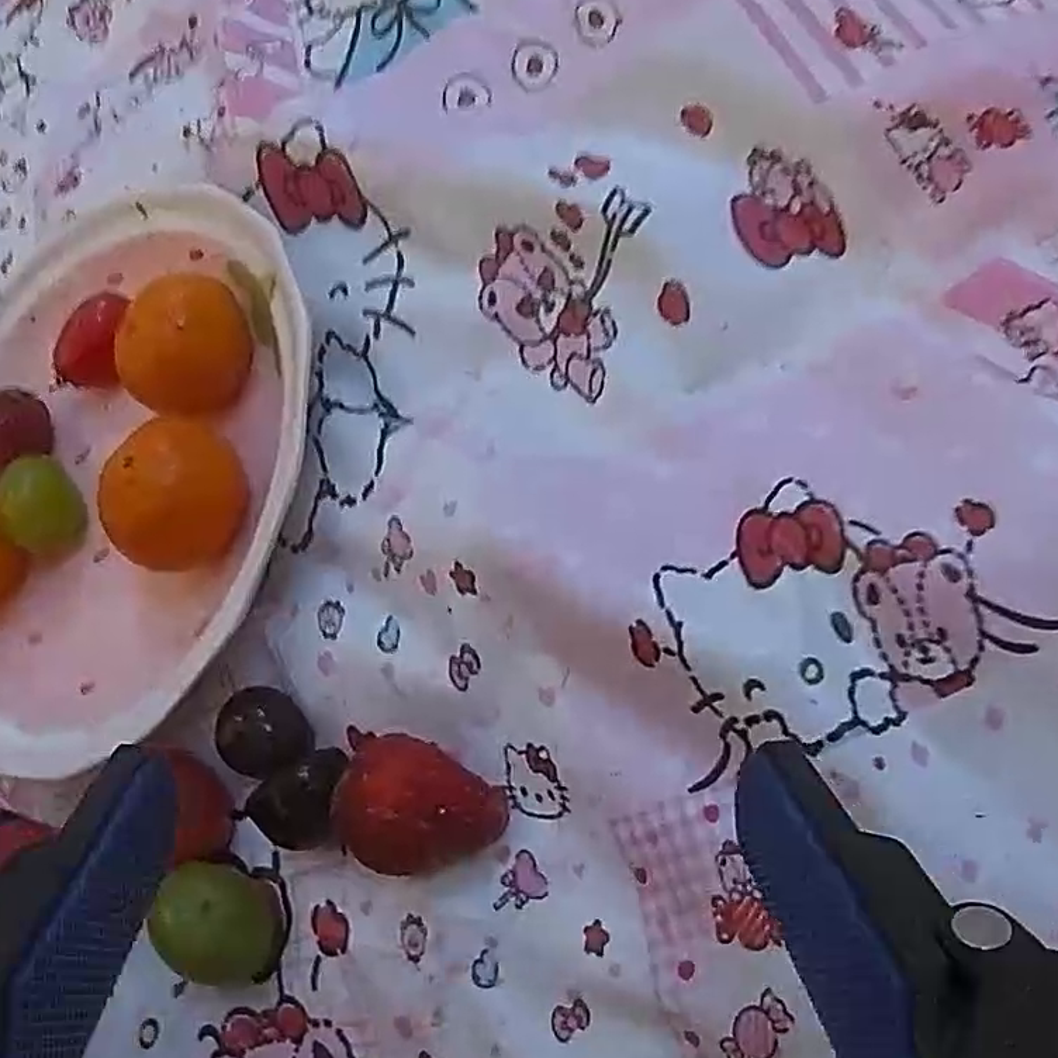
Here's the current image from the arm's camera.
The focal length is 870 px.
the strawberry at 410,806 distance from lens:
17.3 cm
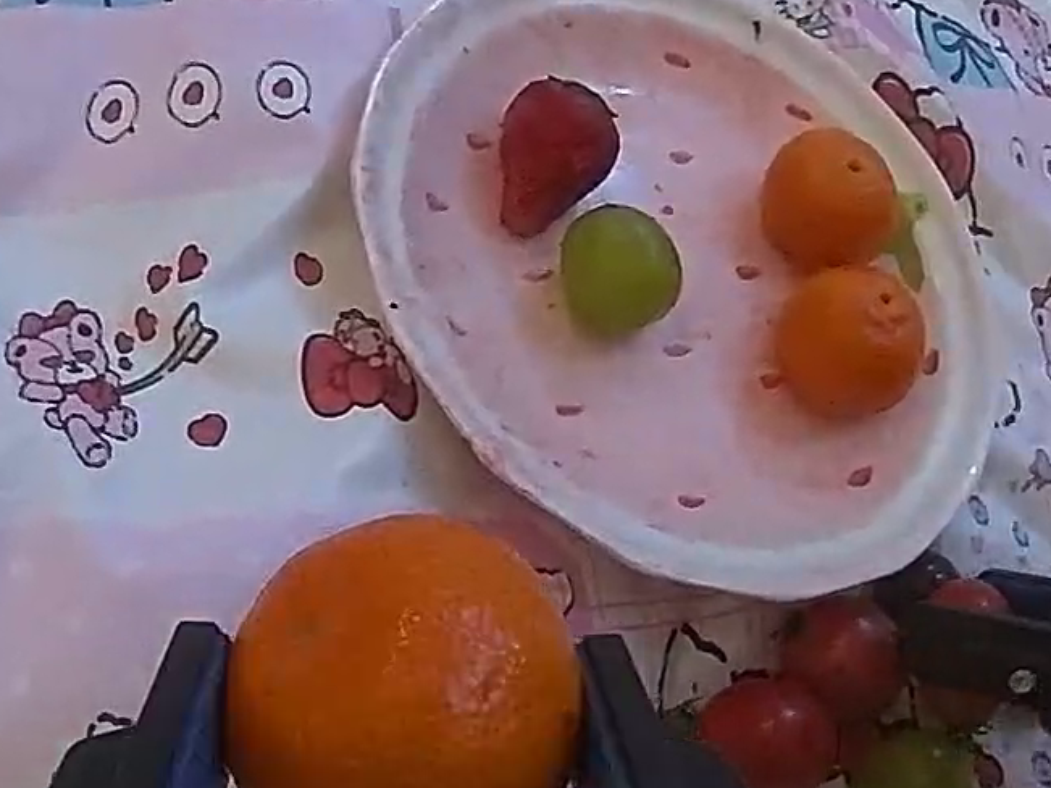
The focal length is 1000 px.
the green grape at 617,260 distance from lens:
24.5 cm
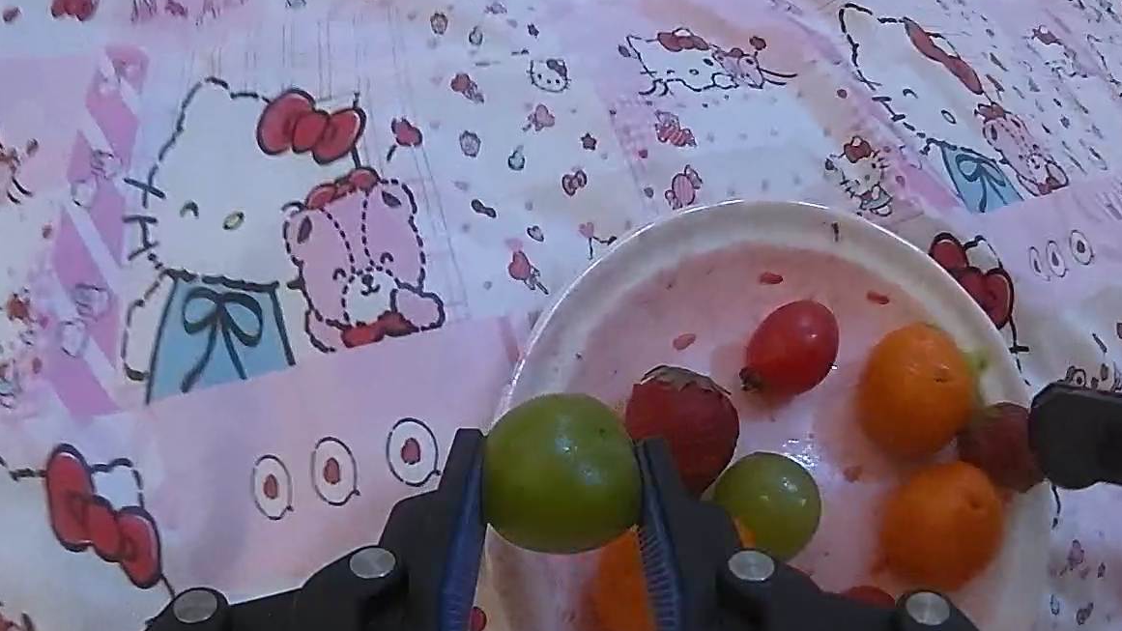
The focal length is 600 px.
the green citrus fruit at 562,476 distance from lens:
10.1 cm
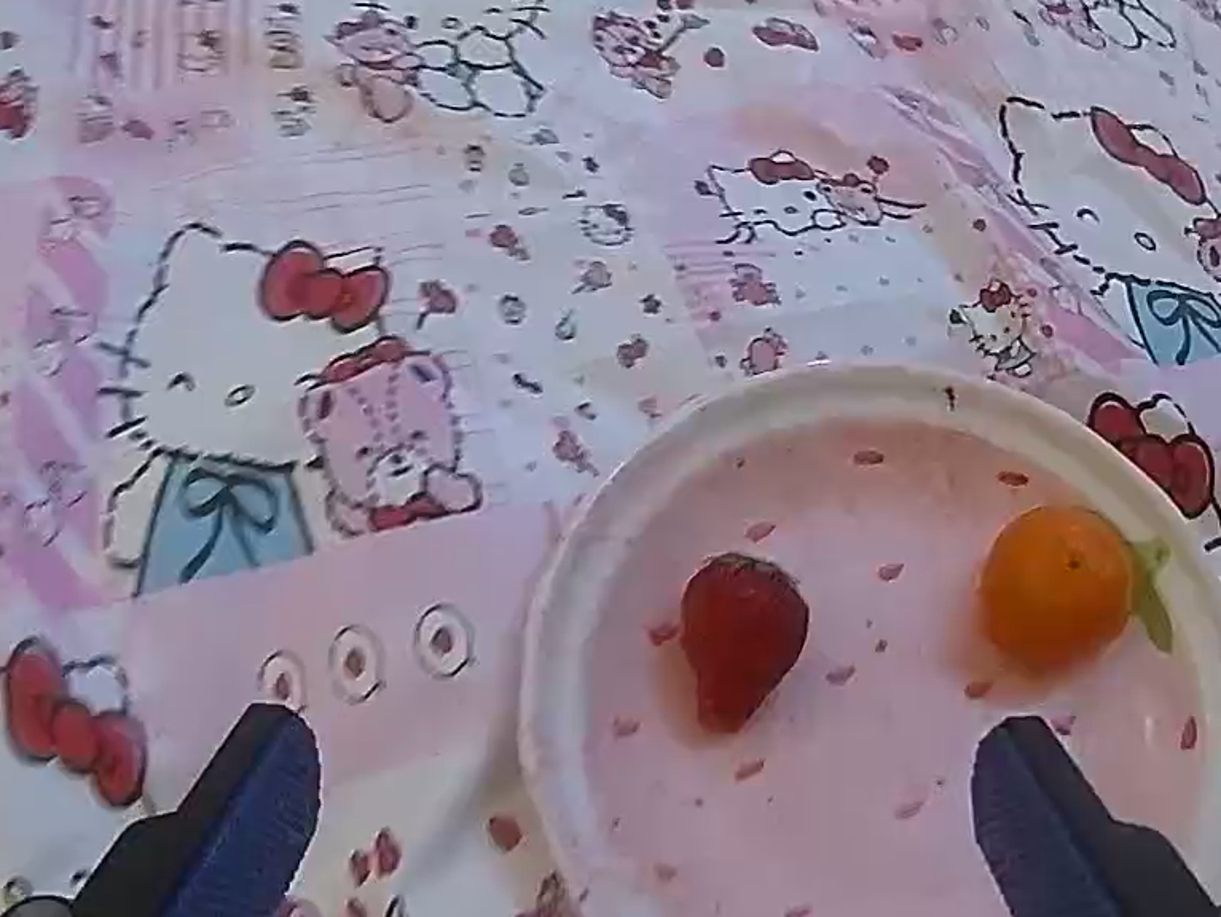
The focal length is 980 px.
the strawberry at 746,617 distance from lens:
23.6 cm
